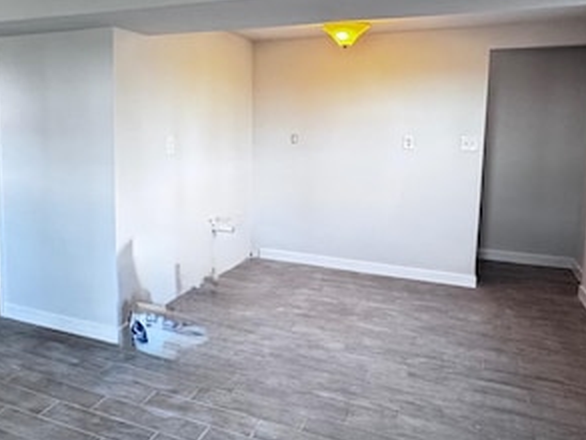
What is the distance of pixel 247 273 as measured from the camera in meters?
5.07

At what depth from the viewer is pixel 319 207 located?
209 inches

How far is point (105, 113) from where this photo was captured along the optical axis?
10.3 feet

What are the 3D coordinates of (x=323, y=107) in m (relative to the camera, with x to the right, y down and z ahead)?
(0.26, -1.15, 5.10)

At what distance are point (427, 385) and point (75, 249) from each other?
2394 mm

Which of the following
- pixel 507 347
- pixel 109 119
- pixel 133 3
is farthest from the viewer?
pixel 507 347

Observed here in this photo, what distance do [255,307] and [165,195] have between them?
46.2 inches

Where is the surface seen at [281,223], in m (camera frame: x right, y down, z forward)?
(-0.17, 0.01, 5.50)

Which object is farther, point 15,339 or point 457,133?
point 457,133

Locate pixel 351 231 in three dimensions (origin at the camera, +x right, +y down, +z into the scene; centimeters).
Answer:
(53, 8, 526)

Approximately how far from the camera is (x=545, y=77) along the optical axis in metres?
5.45

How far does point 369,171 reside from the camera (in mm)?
5094

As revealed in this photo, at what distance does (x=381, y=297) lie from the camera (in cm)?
459

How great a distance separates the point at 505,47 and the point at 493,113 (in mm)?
1200

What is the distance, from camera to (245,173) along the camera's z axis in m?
5.29

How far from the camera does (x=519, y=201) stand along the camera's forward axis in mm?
5770

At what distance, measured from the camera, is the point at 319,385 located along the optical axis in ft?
10.1

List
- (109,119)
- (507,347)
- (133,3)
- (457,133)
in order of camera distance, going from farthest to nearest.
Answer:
(457,133) > (507,347) > (109,119) > (133,3)

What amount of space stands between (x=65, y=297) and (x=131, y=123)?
1.35 m

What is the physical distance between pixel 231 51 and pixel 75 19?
6.97ft

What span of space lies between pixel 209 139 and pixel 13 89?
1697mm

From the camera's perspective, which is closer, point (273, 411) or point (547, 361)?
point (273, 411)

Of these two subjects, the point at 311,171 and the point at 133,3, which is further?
the point at 311,171
